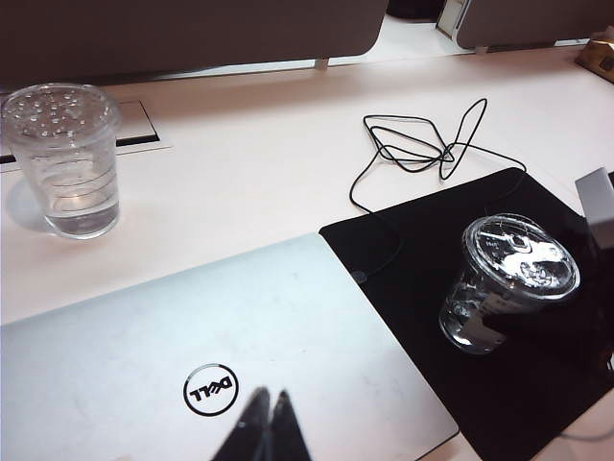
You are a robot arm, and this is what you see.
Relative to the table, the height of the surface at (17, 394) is 0.8 inches.
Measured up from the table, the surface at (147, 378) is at 0.7 inches.
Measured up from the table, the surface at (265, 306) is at 0.7 inches.
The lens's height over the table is 13.8 inches.
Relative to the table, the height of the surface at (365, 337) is 0.7 inches.
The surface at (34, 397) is 0.8 inches above the table.
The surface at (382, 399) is 0.7 inches above the table.
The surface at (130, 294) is 0.8 inches above the table.
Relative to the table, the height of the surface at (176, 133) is 0.0 inches.
